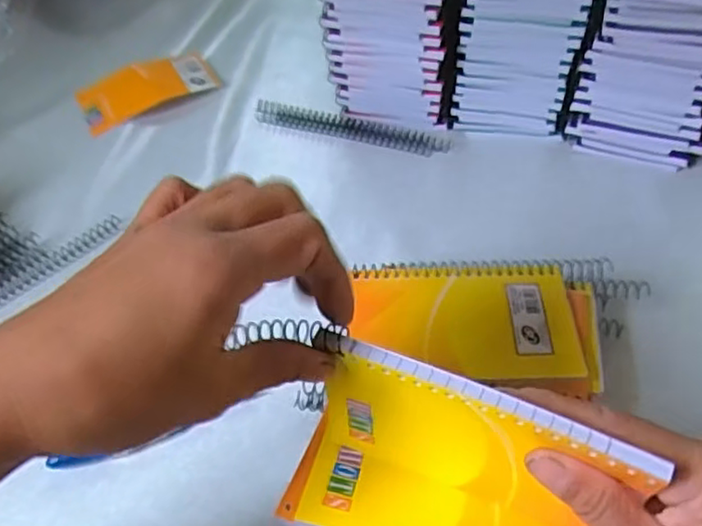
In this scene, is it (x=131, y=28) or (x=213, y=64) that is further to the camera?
(x=131, y=28)

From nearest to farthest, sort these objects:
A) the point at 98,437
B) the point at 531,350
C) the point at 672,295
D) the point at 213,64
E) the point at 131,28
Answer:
the point at 98,437 < the point at 531,350 < the point at 672,295 < the point at 213,64 < the point at 131,28

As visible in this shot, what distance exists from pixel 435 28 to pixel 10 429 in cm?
40.9

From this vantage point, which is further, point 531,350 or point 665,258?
point 665,258

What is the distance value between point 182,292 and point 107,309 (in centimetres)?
2.3

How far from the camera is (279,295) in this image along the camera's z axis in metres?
0.259

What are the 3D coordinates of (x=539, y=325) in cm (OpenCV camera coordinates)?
(10.8, 3.6, 37.3)

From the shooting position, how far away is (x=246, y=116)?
60.0cm

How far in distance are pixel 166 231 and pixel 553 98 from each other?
1.309 feet

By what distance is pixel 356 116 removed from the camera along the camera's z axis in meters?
0.582

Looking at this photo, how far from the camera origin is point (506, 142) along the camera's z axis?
21.76 inches

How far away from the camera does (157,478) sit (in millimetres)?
379

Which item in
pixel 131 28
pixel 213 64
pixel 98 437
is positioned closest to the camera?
pixel 98 437

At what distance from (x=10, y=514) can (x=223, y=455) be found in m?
0.122

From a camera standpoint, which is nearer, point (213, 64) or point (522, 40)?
point (522, 40)

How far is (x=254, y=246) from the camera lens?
210mm

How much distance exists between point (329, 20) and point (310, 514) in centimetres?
37.5

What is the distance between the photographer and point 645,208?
493 mm

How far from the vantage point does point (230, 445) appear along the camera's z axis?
391 mm

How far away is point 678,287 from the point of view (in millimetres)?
448

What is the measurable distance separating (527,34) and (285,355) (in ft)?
1.178

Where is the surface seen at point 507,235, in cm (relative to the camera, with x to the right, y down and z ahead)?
(11.8, -2.1, 49.1)

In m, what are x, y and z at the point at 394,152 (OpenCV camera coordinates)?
(0.038, -0.095, 0.560)
